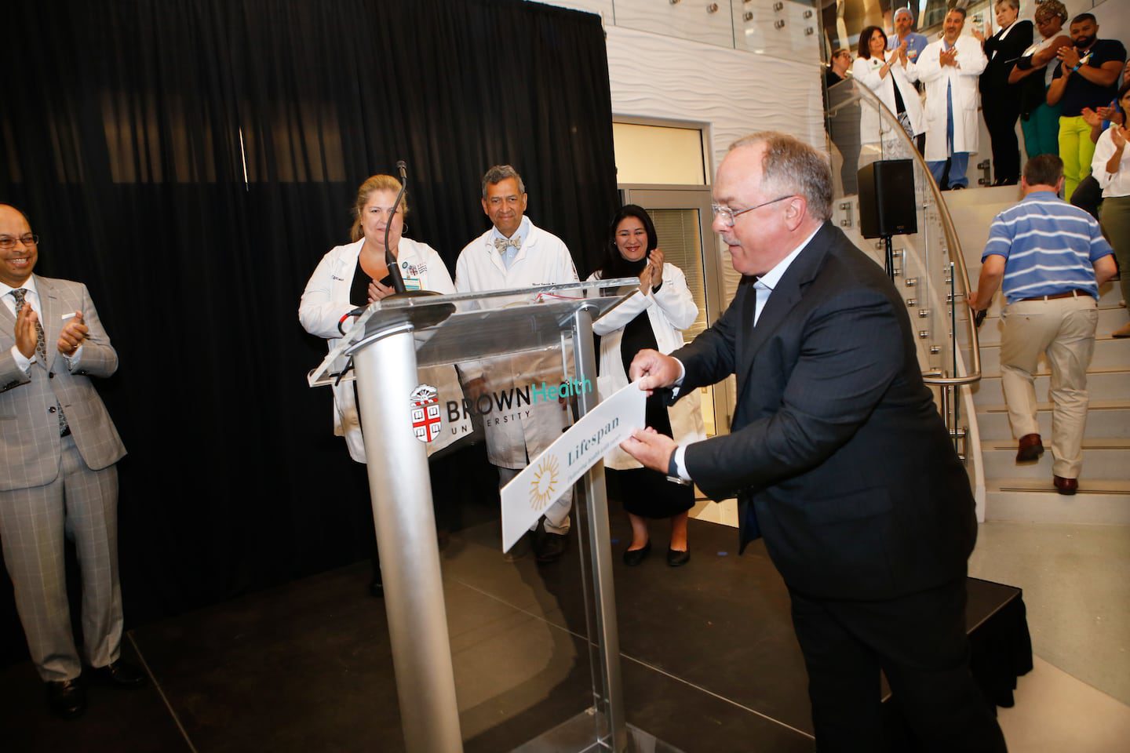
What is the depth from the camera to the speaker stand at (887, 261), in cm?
484.8
